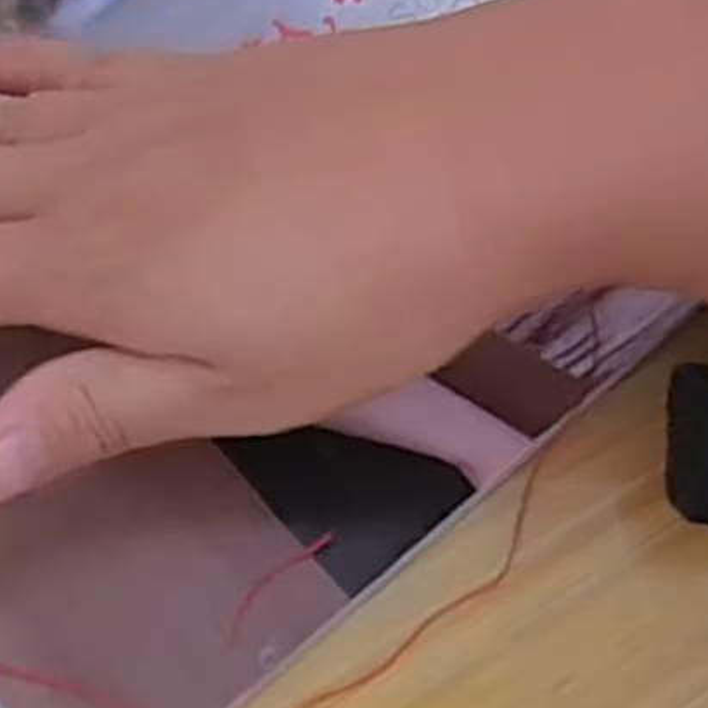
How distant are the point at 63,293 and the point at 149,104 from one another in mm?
46

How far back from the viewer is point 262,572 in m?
0.26

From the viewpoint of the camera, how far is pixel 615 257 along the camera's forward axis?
0.699ft

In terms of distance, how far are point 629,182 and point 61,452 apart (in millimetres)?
115

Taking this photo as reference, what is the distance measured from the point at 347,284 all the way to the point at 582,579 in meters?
0.09

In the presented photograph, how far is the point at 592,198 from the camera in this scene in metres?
0.21

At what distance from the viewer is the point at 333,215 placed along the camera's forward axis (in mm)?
215

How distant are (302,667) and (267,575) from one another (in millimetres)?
21

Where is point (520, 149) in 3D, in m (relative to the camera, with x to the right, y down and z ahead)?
(0.028, -0.034, 0.210)

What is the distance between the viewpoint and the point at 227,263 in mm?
221

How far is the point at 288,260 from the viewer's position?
0.713ft

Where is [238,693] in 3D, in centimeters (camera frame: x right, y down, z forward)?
(-2.4, 7.1, 25.2)

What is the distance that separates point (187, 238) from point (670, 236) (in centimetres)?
8.5

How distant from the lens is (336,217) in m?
0.21

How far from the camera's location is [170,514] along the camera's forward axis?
26.6 cm

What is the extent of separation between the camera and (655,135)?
208 mm

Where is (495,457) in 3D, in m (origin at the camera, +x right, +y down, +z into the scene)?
(0.031, 0.023, 0.265)
